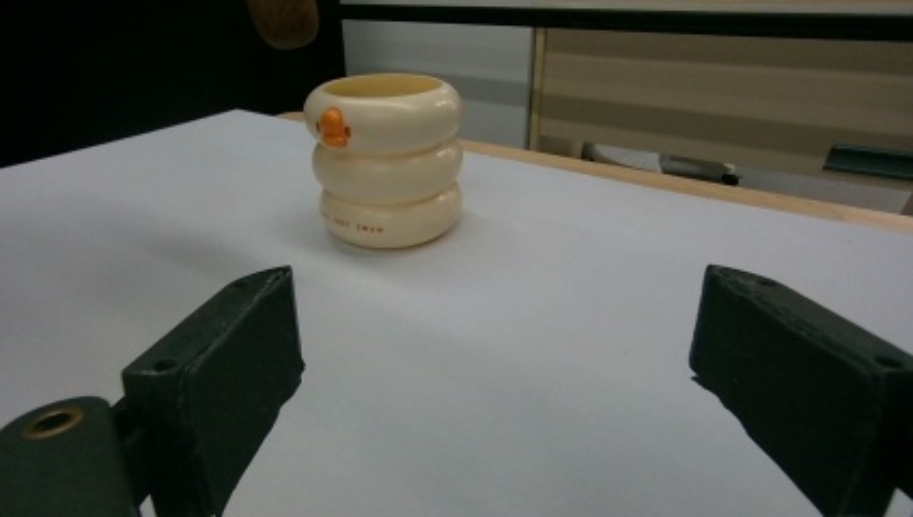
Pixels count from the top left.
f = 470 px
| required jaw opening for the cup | 9.7 centimeters |
